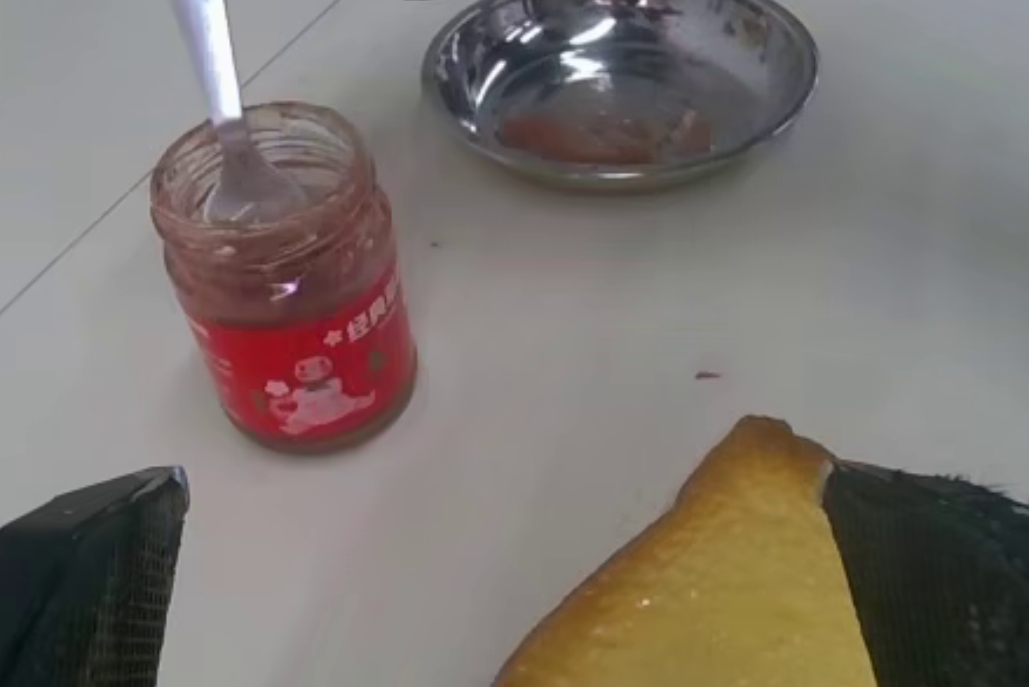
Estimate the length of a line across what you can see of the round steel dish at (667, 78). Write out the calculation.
Actual size: about 13.6 cm
Opposite edges: (423, 78), (814, 78)
Size in the image = 814 - 423 = 391 px
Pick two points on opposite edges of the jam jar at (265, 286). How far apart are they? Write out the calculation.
Actual size: about 5.4 cm
Opposite edges: (186, 313), (395, 243)
Size in the image = sqrt((395 - 186)^2 + (313 - 243)^2) = 220 px
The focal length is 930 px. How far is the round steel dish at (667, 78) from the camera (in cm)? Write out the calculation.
Distance from the camera = focal length * actual size / size in the image = 930 * 13.6 / 391 = 32.3 cm
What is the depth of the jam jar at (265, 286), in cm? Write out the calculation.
Distance from the camera = focal length * actual size / size in the image = 930 * 5.4 / 220 = 22.8 cm
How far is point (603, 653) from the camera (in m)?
0.189
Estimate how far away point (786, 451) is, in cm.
21.4
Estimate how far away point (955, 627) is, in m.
0.074
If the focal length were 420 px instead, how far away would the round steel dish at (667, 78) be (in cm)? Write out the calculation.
Distance from the camera = focal length * actual size / size in the image = 420 * 13.6 / 391 = 14.6 cm
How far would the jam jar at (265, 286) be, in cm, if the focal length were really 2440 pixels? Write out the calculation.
Distance from the camera = focal length * actual size / size in the image = 2440 * 5.4 / 220 = 59.9 cm
